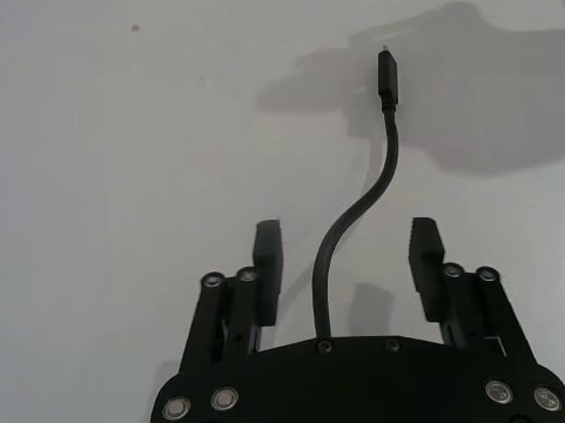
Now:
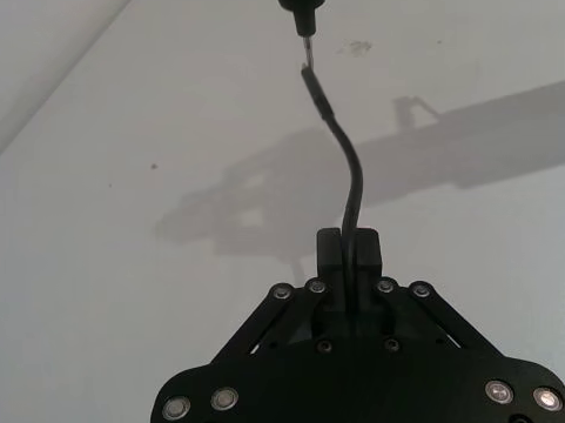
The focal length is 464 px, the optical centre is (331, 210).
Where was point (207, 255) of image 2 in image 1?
[204, 141]
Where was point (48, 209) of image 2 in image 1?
[11, 60]
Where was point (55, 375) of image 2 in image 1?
[9, 255]
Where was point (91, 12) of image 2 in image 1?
out of view
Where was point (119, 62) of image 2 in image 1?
out of view
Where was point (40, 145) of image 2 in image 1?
out of view
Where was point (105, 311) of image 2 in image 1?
[74, 190]
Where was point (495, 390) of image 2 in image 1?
on the gripper
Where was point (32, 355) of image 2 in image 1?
out of view
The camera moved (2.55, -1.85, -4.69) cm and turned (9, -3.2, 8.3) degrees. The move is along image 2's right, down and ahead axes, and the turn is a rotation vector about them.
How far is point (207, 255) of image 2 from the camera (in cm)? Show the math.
Match in image 1: (204, 141)
Lens distortion: small
Corrected for the turn = (204, 141) rotated by (-9, 3.2, -8.3) degrees = (229, 231)
Parallax in y = 231 - 255 = -24 px
Pixels from centre = 231 - 210 = 21 px
Depth = (focal length · move down - pixels from centre · move ahead) / parallax = (464 · (-1.85) - 21 · (-4.69)) / (-24) = (-858.4 - (-98.49)) / (-24) = -759.91 / (-24) = 31.7 cm
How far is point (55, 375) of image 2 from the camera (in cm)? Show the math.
Match in image 1: (9, 255)
Lens distortion: small
Corrected for the turn = (9, 255) rotated by (-9, 3.2, -8.3) degrees = (50, 372)
Parallax in x = 50 - 55 = -5 px, too small to triangulate
Depth ≈ 28.8 cm
